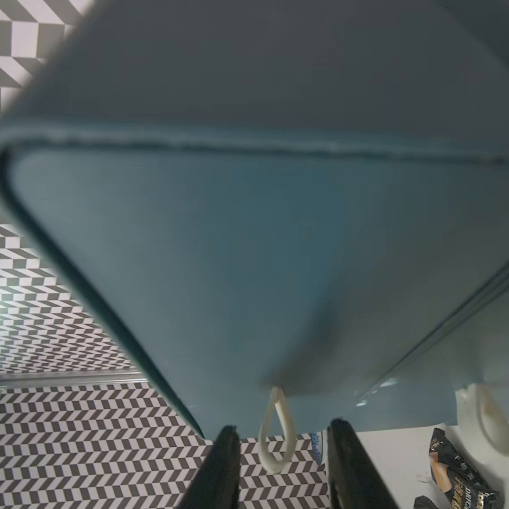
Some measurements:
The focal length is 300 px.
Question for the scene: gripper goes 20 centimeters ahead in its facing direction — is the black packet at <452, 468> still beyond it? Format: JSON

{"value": false}

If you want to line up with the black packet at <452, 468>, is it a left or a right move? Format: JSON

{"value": "right"}

